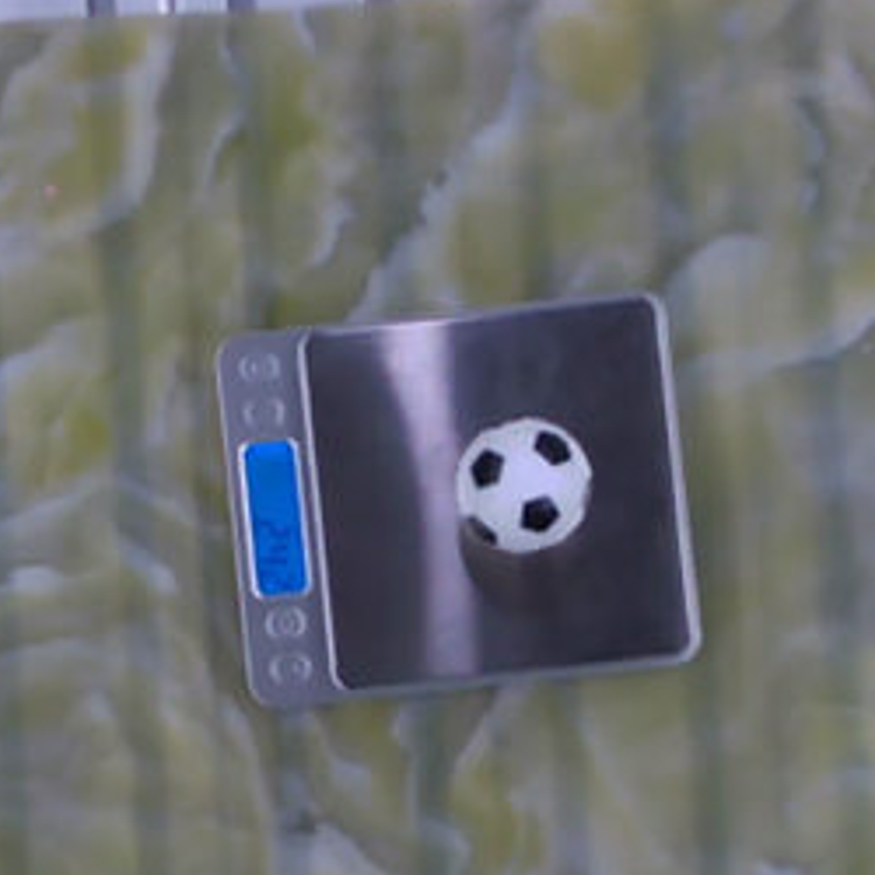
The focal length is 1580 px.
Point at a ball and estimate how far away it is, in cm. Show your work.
Location: (523, 463)
Edges: (523, 418), (523, 554)
Apparent span = 554 − 418 = 136 px
True span ≈ 3.6 cm
Depth = focal length × true span / apparent span = 1580 × 3.6 / 136 = 41.8 cm
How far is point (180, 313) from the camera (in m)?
0.464
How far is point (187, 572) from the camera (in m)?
0.462
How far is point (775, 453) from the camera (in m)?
0.465
